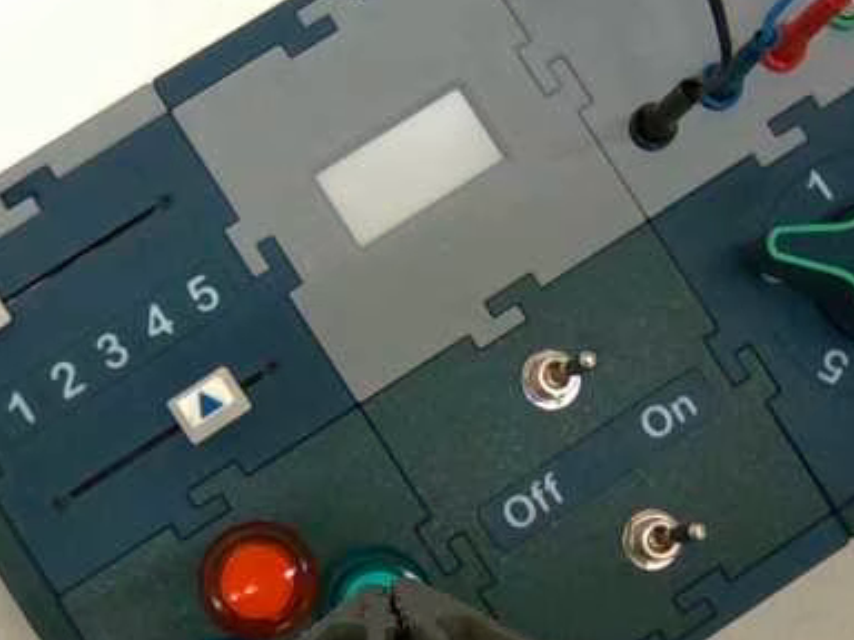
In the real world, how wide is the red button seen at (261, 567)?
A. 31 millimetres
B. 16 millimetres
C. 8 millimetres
A.

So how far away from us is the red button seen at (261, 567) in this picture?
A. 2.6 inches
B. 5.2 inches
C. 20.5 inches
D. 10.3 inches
D.

